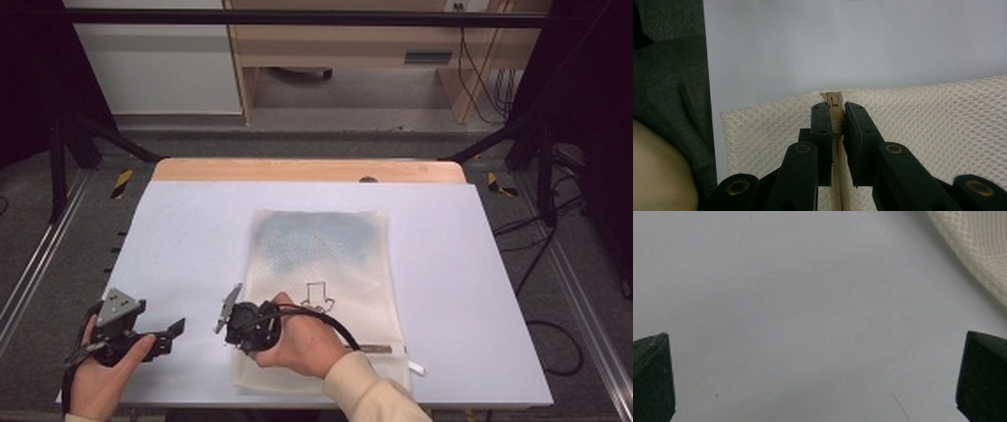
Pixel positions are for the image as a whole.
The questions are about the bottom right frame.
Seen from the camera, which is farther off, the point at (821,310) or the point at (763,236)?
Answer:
Looking at the point at (821,310) and the point at (763,236), the one further back is the point at (763,236).
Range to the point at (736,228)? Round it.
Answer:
The estimated depth of the point at (736,228) from the camera is 21 cm.
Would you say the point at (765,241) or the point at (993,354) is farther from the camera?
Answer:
Given the point at (765,241) and the point at (993,354), the farther one from the lens is the point at (765,241).
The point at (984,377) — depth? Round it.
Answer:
The point at (984,377) is at a depth of 9 cm.
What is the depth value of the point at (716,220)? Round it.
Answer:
The depth of the point at (716,220) is 21 cm.
